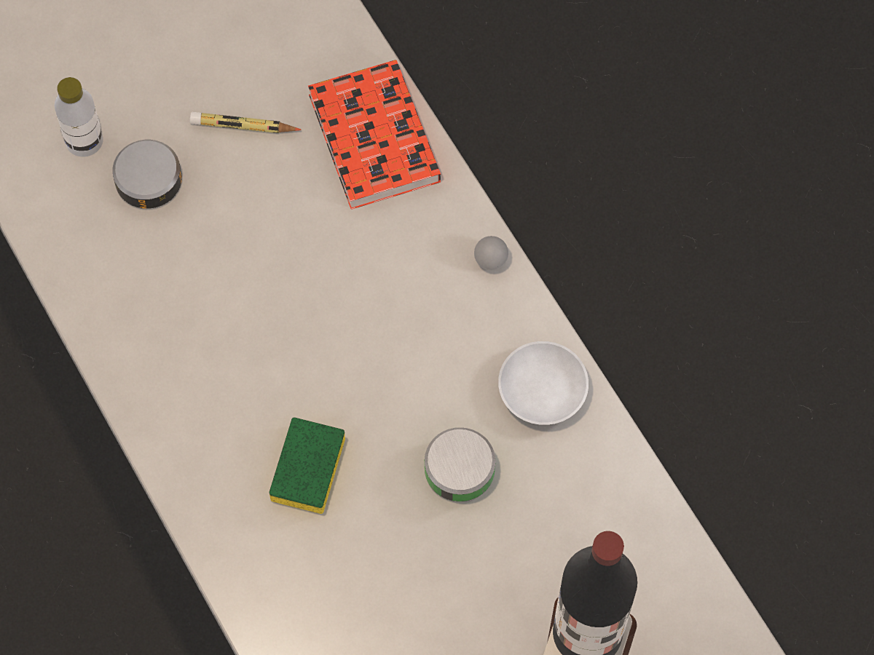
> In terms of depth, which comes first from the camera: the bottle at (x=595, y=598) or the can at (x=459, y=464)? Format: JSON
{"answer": "bottle"}
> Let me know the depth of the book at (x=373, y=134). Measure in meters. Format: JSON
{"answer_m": 2.92}
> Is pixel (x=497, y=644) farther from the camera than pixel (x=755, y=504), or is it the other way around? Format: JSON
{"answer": "pixel (x=755, y=504)"}
